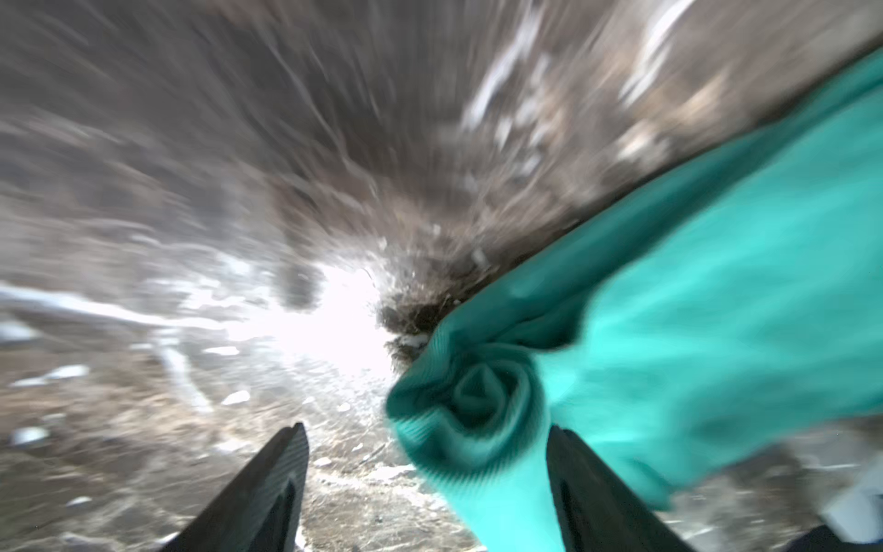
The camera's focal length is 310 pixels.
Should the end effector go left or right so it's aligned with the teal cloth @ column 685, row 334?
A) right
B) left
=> A
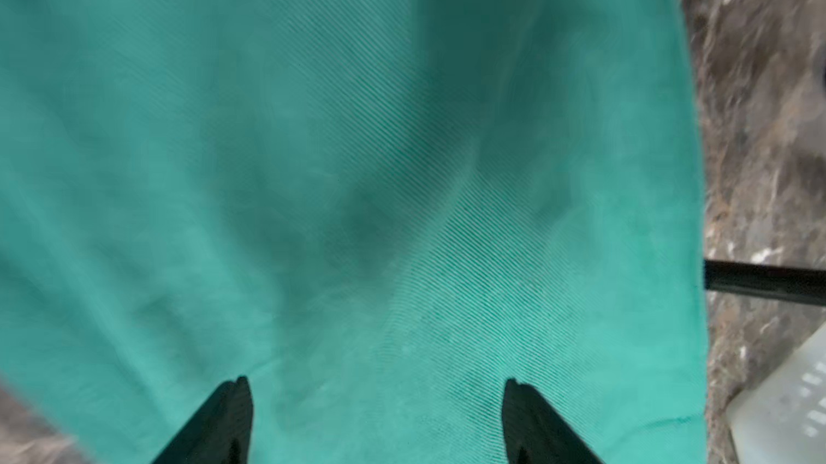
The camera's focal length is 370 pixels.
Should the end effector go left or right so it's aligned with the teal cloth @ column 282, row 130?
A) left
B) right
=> A
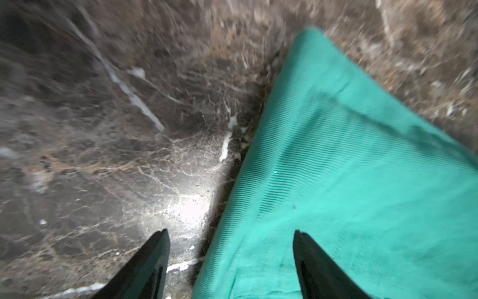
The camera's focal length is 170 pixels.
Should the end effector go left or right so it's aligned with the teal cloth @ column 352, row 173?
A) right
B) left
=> A
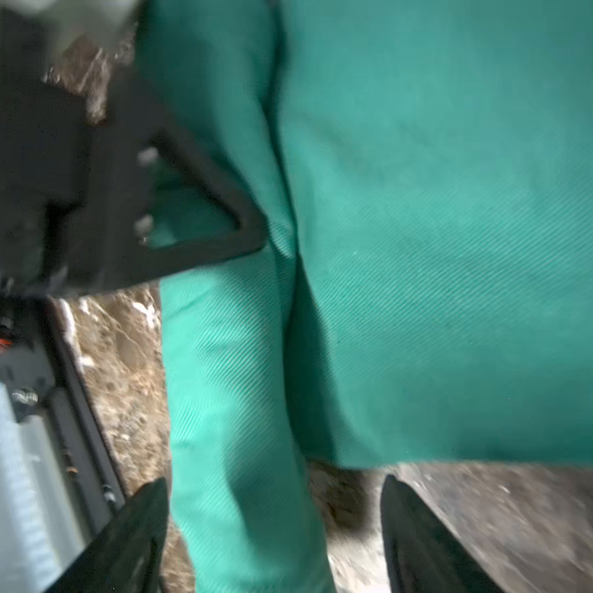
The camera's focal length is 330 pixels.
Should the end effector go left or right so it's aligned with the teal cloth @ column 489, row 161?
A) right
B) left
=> A
